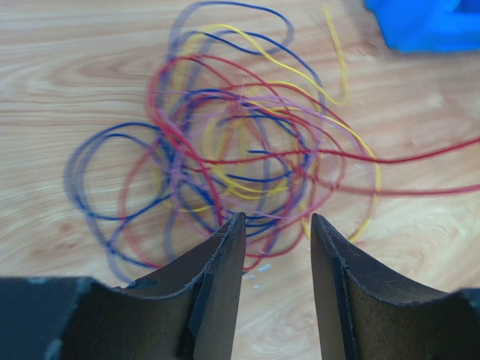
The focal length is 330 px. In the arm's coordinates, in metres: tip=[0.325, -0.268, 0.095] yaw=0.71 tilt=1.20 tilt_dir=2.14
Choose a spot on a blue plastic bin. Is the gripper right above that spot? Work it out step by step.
Blue plastic bin: at (426, 25)
Spot straight below the gripper: (237, 243)
Error right in the image ≈ 0.131 m
Error up in the image ≈ 0.172 m
Image right, in the arm's axes = (cos(yaw), sin(yaw)) = (cos(0.71), sin(0.71)) = (0.758, 0.652)
Image up, in the arm's axes = (-sin(yaw), cos(yaw)) = (-0.652, 0.758)
Move = error right × image right + error up × image up = 0.131 × (0.758, 0.652) + 0.172 × (-0.652, 0.758) = (-0.013, 0.216) m
Goal = tip + move = (0.325, -0.268) + (-0.013, 0.216) = (0.312, -0.052) m
Length of the move = √((-0.013)² + 0.216²) = 0.216 m
Lined up (within 0.02 m)? 0.216 ≥ 0.02, so no
